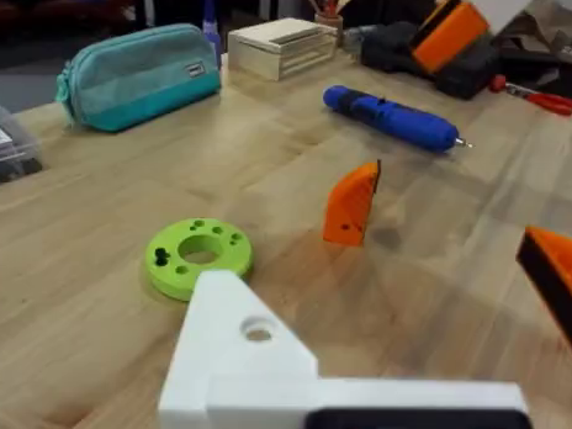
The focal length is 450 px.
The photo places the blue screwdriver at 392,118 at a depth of 62 centimetres.
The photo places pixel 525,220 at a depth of 51 centimetres.
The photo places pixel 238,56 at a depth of 79 centimetres.
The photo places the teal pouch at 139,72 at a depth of 59 centimetres.
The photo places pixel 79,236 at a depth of 42 centimetres.
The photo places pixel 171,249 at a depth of 39 centimetres.
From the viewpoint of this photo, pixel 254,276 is 40 centimetres away.
